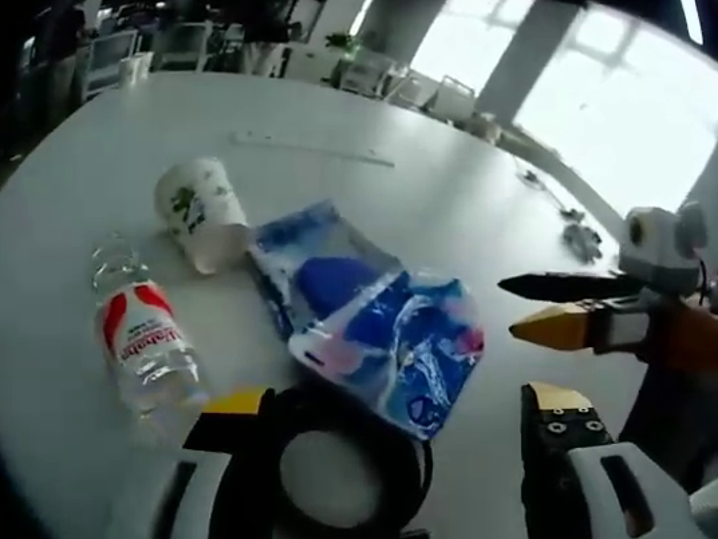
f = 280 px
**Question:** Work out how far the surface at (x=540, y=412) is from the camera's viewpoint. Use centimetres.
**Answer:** Depth: 7.8 cm.

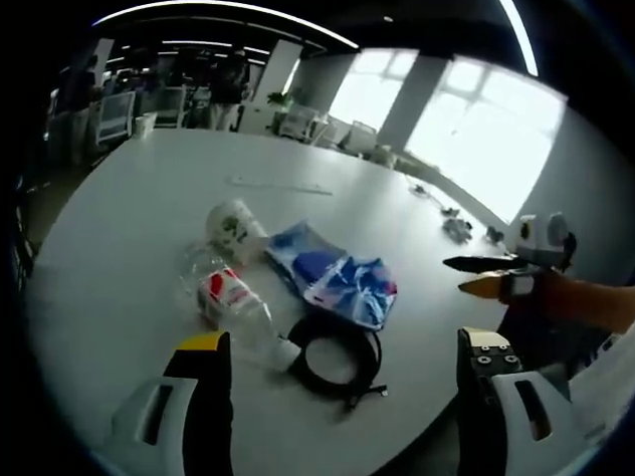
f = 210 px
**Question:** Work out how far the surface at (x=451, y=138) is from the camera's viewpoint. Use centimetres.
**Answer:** Depth: 201.0 cm.

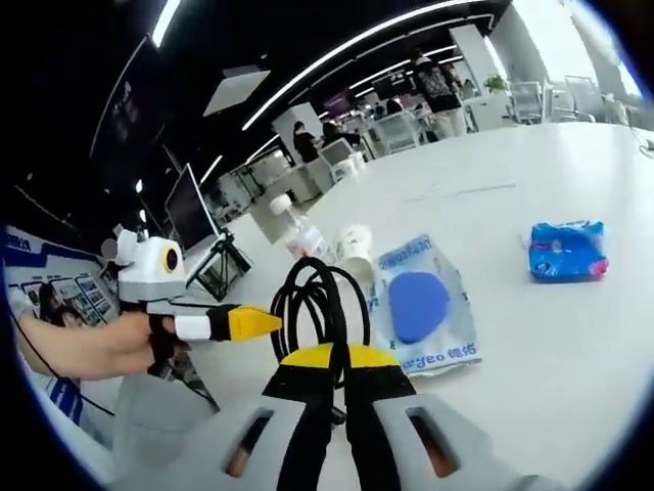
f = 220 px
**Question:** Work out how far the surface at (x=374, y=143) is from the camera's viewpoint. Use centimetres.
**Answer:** Depth: 337.2 cm.

